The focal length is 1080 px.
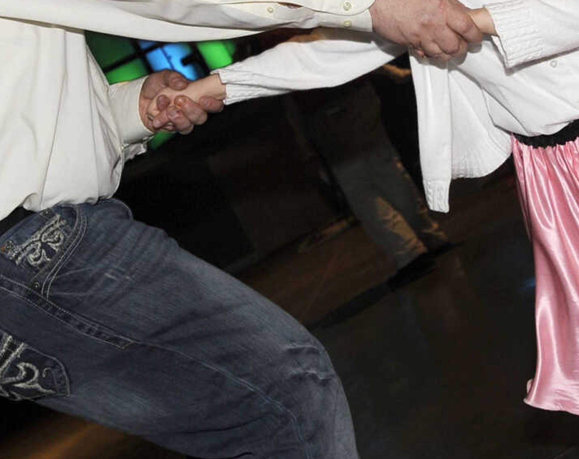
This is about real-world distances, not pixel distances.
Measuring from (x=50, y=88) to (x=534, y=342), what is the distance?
7.89 ft

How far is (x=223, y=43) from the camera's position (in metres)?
14.2

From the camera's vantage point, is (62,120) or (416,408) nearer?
(62,120)

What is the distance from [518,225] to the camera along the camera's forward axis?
5.45 metres

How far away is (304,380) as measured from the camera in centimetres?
181

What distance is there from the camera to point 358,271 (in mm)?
6931

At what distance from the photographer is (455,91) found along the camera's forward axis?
224cm

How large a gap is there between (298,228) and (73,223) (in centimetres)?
826

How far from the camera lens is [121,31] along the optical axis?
1771mm

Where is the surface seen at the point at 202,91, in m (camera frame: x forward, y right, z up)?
(2.28, -0.18, 0.29)

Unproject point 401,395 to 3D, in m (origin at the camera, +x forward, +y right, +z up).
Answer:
(4.00, 0.41, -0.60)

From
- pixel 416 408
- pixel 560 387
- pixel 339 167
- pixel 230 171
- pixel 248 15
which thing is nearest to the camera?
pixel 248 15

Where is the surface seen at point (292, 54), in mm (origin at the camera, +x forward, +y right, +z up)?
(2223, 6, 362)

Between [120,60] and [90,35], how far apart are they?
51cm

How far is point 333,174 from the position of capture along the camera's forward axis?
6251 mm

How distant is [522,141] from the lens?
220 centimetres

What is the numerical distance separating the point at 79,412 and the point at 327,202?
324 inches

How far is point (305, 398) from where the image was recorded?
1814mm

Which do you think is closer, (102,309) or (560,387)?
(102,309)

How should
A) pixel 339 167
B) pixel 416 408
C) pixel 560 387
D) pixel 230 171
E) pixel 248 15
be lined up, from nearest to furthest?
1. pixel 248 15
2. pixel 560 387
3. pixel 416 408
4. pixel 339 167
5. pixel 230 171

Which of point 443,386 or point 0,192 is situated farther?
point 443,386

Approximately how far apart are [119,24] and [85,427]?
535 cm

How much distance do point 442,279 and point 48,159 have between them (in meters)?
3.75
